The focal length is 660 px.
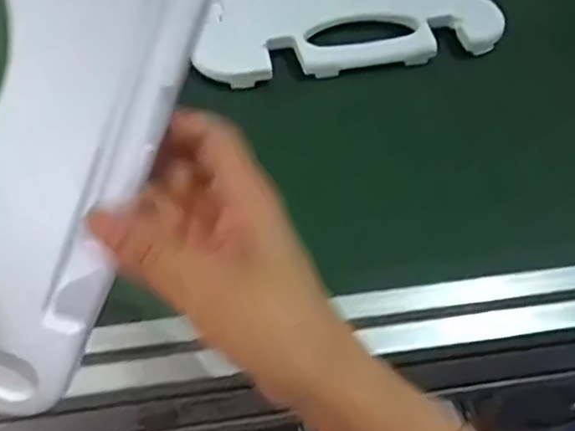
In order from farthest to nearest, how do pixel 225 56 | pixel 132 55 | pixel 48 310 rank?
pixel 225 56 > pixel 48 310 > pixel 132 55

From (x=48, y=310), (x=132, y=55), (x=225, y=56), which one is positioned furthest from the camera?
(x=225, y=56)

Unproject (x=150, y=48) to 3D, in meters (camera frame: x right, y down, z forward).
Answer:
(-0.048, -0.059, 0.229)

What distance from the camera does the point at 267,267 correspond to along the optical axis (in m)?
0.245

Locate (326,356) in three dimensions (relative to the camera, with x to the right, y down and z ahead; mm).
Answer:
(14, 51, 240)

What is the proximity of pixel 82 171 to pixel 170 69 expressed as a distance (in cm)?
5.2

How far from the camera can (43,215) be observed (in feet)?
0.814

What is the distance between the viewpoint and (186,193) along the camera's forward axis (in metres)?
0.290

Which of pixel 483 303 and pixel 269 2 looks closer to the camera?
pixel 483 303

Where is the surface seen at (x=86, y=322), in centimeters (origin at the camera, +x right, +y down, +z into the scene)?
(-8.4, 4.5, 27.2)

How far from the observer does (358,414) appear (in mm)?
243

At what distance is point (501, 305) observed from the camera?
1.342ft

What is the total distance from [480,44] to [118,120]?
1.352 feet

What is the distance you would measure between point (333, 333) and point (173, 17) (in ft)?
0.415

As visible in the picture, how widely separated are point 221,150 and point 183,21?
61mm

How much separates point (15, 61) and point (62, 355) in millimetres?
120

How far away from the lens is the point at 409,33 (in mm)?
575

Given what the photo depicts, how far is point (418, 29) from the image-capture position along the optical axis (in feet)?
1.868

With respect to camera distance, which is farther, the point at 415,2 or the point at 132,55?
the point at 415,2

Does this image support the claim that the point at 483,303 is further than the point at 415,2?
No

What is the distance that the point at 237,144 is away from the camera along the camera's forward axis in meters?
0.273

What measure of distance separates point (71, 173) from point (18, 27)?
0.181 feet

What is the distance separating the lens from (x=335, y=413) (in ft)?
0.799
